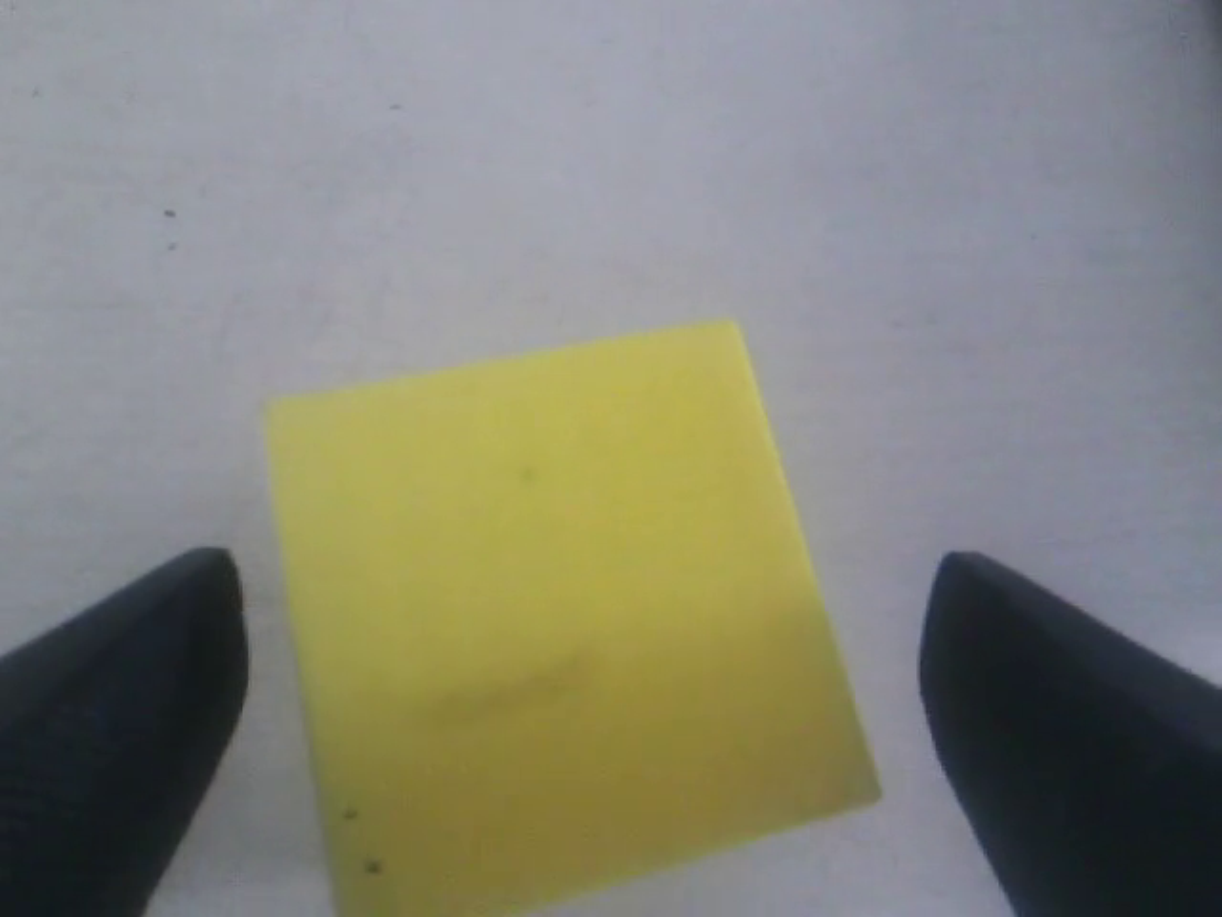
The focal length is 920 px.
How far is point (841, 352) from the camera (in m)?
0.19
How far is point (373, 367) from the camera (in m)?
0.17
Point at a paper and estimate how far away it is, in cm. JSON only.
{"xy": [575, 686], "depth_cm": 10.3}
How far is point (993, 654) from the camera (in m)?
0.11
